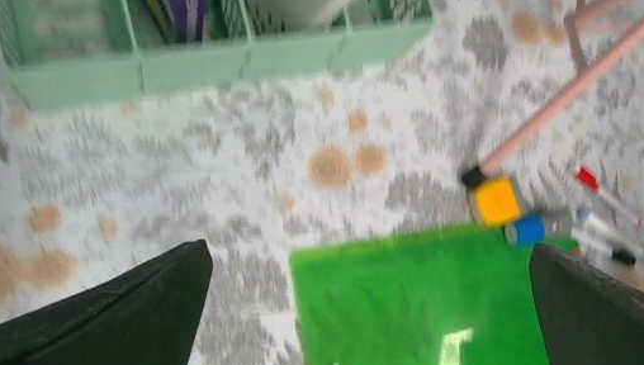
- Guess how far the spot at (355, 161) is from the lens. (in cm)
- Around 51.6 centimetres.
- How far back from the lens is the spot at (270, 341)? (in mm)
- Around 470 millimetres.
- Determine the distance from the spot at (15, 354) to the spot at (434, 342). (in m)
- Around 0.475 metres.
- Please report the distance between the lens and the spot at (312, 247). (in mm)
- Around 492 millimetres.
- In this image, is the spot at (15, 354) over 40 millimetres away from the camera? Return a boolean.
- True
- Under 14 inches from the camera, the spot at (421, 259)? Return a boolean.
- False
